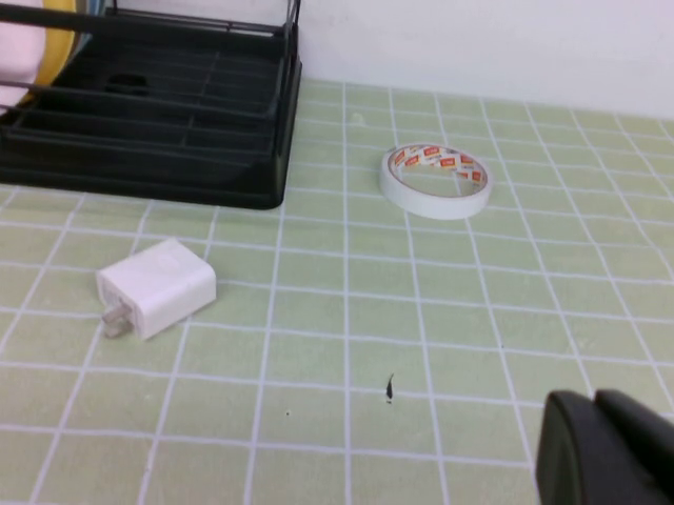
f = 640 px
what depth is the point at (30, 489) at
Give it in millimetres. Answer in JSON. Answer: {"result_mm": 296}
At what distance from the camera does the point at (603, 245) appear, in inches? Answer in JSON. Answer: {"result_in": 19.9}
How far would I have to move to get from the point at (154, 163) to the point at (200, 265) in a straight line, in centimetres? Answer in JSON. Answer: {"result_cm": 11.5}
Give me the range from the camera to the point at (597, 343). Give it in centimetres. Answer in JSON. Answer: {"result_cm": 42.0}
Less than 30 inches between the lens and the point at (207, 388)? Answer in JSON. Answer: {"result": true}
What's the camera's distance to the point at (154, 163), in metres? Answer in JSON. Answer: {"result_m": 0.460}
